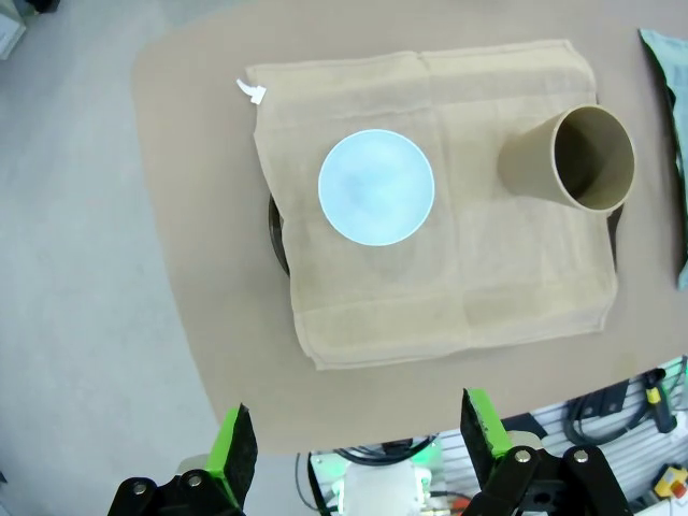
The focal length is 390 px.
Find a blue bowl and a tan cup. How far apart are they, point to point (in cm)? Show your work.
Blue bowl: at (375, 185), depth ≈ 38.9 cm
Tan cup: at (582, 159), depth ≈ 32.3 cm
Gap across the image ≈ 20.2 cm
Depth gap = 38.9 - 32.3 = 6.6 cm
Straight-line distance = √(gap across the image² + depth gap²) = √(20.2² + 6.6²) = 21.3 cm
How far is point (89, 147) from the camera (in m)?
1.296
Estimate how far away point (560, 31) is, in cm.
37.3
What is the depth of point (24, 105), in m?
1.286
